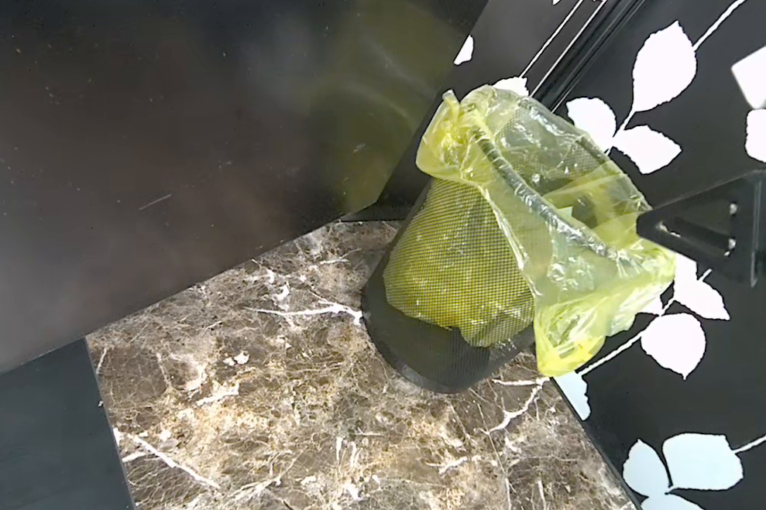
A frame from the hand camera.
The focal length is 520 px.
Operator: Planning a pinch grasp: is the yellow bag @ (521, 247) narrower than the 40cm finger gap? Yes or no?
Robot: yes
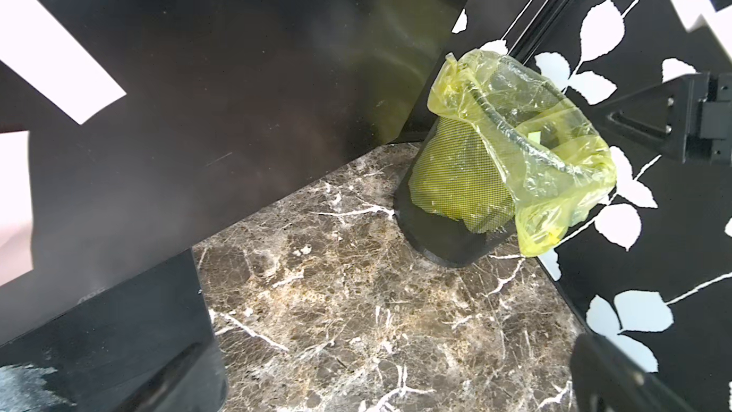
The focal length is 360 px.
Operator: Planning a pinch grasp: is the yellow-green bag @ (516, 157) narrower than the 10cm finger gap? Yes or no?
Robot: no
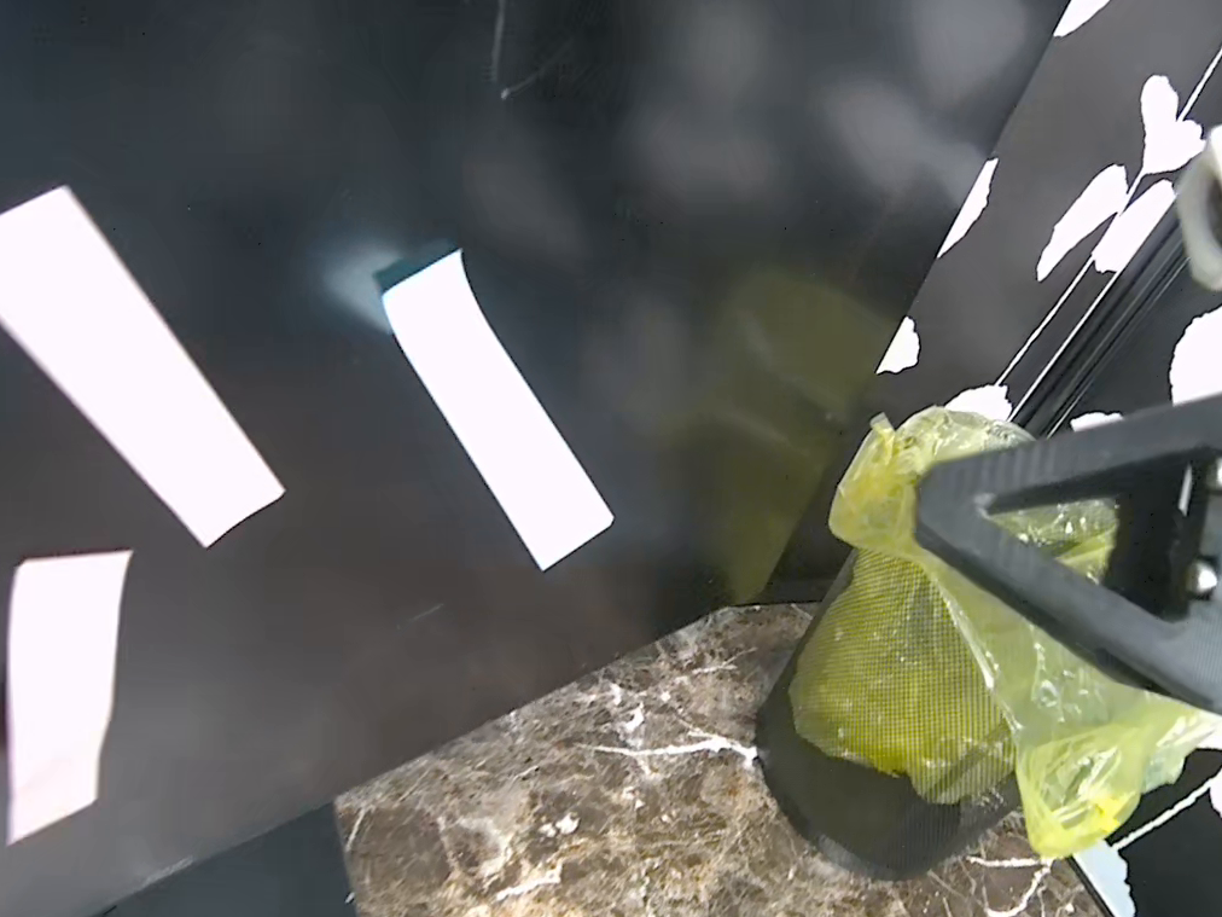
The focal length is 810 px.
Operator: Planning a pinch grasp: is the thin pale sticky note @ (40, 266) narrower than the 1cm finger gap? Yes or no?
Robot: no
